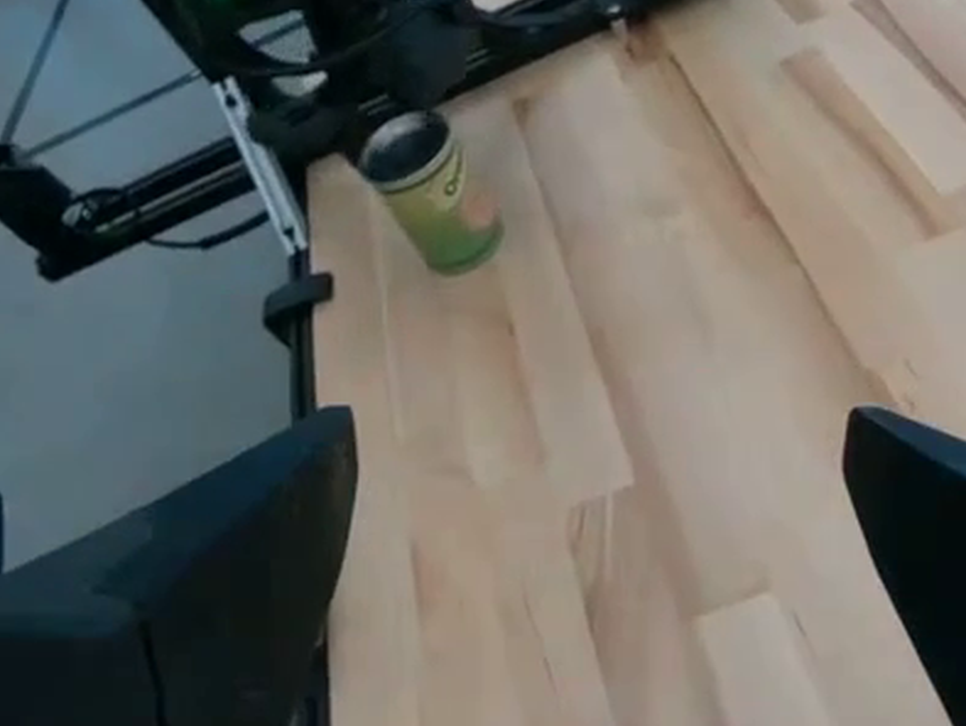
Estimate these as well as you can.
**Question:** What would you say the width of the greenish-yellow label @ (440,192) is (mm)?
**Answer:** 60 millimetres

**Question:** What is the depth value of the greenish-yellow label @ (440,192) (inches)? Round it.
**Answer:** 21 inches

